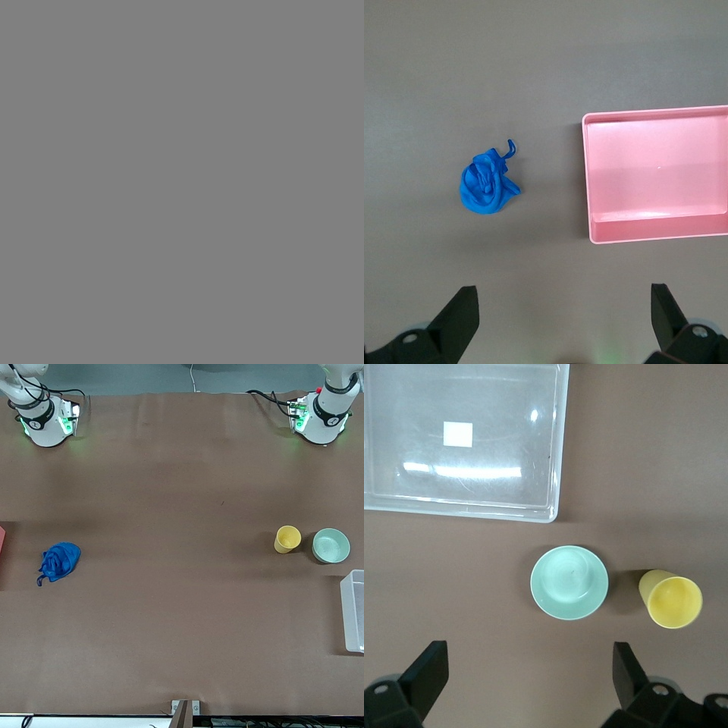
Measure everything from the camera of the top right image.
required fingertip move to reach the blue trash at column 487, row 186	17.4 cm to the left, 0.7 cm up, 41.1 cm forward
